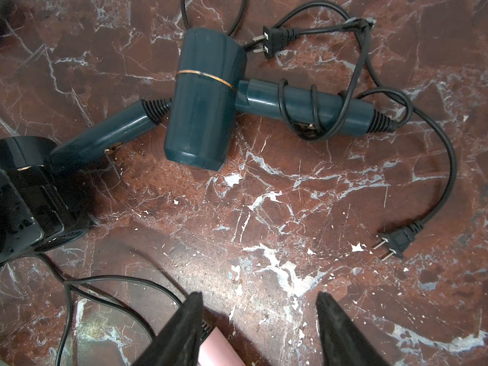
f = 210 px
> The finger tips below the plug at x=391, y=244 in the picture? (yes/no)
yes
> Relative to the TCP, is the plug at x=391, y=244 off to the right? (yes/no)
yes
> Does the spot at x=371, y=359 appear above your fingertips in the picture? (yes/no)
no
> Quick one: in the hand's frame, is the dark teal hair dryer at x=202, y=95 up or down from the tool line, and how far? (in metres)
0.072 up
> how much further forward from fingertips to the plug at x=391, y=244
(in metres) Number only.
0.098
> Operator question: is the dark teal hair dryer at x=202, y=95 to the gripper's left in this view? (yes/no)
yes
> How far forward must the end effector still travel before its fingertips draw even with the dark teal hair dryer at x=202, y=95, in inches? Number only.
5.6
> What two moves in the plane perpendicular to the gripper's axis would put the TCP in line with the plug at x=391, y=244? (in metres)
0.134 right / 0.055 down
